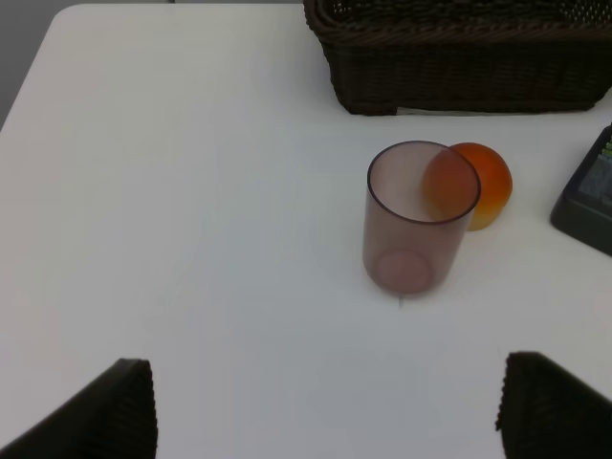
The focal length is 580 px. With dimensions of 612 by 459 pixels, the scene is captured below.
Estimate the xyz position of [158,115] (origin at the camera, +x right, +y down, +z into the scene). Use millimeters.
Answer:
(-136, -103, 541)

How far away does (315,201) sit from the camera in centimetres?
48.1

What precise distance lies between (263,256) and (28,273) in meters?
0.178

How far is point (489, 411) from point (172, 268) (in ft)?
0.807

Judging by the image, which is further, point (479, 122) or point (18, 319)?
point (479, 122)

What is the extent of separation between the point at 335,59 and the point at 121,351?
27.6 centimetres

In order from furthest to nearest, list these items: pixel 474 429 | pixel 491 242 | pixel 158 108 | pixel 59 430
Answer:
pixel 158 108
pixel 491 242
pixel 474 429
pixel 59 430

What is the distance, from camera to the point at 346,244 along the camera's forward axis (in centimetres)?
45.6

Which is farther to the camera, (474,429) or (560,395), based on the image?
(474,429)

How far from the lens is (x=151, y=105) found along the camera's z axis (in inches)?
21.58

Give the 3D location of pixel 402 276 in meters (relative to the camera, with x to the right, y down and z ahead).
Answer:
(0.067, 0.035, 0.398)

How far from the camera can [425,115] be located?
0.536m

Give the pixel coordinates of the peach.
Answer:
(486, 182)

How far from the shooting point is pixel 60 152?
516 mm

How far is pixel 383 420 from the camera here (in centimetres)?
37.6

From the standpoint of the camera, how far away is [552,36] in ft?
1.407

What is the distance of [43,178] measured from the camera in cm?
49.9

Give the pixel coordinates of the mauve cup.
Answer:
(418, 218)

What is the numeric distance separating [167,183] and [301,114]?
0.139m
